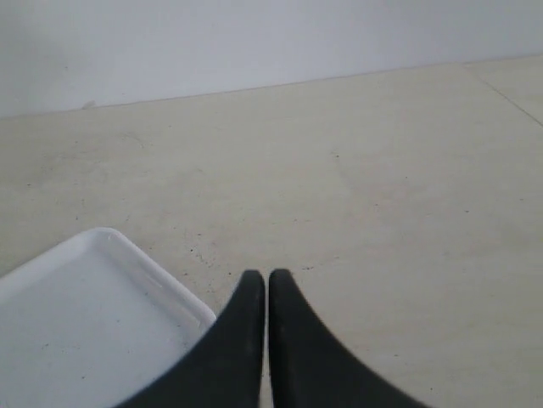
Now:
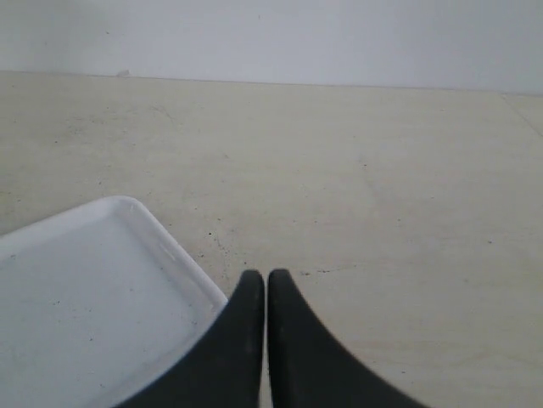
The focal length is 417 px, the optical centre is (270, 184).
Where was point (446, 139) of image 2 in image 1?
[414, 118]
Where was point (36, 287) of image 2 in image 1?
[23, 333]
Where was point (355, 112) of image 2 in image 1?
[323, 106]
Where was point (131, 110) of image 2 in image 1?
[101, 141]
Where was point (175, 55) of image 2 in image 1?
[136, 79]
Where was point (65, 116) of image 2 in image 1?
[35, 157]
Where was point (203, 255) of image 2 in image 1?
[186, 273]
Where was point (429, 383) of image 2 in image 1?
[422, 362]
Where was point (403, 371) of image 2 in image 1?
[395, 355]
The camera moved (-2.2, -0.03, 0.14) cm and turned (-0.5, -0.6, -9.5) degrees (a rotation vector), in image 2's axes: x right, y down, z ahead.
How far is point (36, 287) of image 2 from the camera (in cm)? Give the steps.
In image 1: (23, 333)
Lens distortion: small
With the camera's turn undone = (23, 333) rotated by (0.5, 0.6, 9.5) degrees = (9, 286)
Parallax in x = 9 - 36 = -27 px
Pixels from centre = 9 - 270 = -261 px
Depth = (focal length * move right - pixels from centre * move ahead) / parallax = (417 * (-2.2) - (-261) * 0.14) / (-27) = (-917.4 - (-36.54)) / (-27) = -880.86 / (-27) = 32.6 cm
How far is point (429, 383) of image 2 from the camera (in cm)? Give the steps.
In image 1: (422, 362)
Lens distortion: small
With the camera's turn undone = (422, 362) rotated by (0.5, 0.6, 9.5) degrees = (395, 381)
Parallax in x = 395 - 429 = -34 px
Pixels from centre = 395 - 270 = 125 px
Depth = (focal length * move right - pixels from centre * move ahead) / parallax = (417 * (-2.2) - 125 * 0.14) / (-34) = (-917.4 - 17.5) / (-34) = -934.9 / (-34) = 27.5 cm
